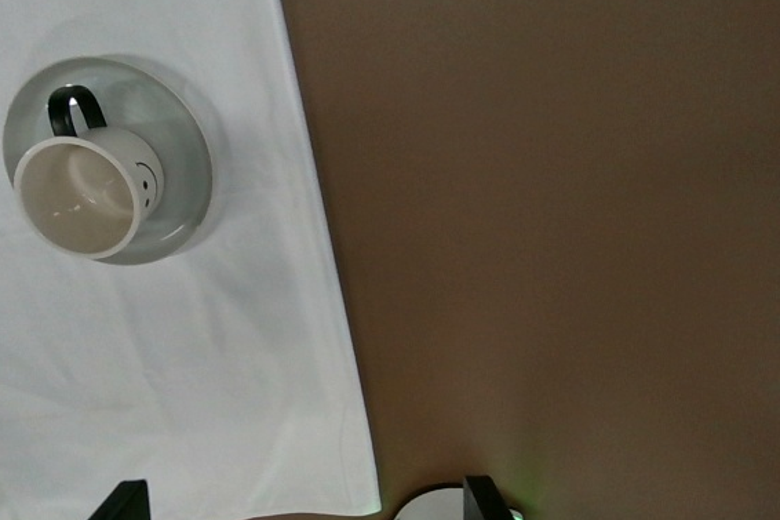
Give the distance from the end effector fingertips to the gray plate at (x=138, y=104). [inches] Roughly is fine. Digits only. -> 16
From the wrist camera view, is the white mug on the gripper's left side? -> yep
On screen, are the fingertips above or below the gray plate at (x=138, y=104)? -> below
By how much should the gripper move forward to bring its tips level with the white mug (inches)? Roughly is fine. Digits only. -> 14
